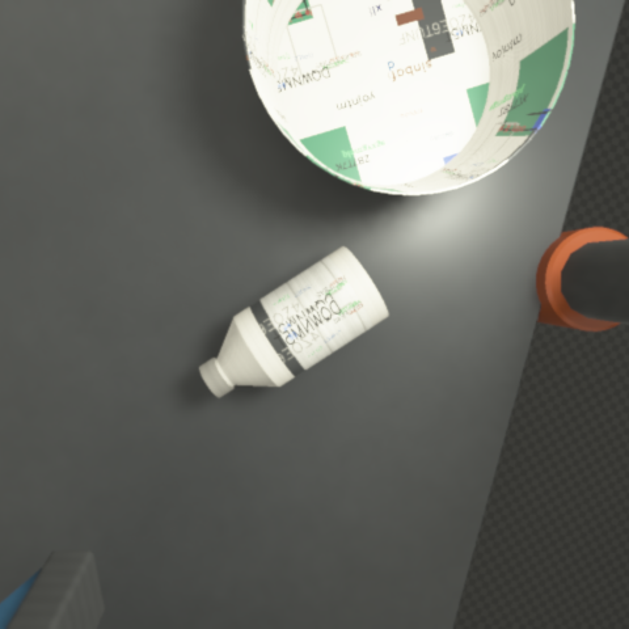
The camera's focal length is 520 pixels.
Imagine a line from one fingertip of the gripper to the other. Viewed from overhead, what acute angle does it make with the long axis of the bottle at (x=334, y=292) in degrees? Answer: 33
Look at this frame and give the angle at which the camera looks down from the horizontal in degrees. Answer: 84
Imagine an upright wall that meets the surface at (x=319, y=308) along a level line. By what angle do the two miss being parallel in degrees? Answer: 81
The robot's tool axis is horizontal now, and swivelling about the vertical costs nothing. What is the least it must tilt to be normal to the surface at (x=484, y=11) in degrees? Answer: 15
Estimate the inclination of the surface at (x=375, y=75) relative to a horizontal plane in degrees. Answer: 0
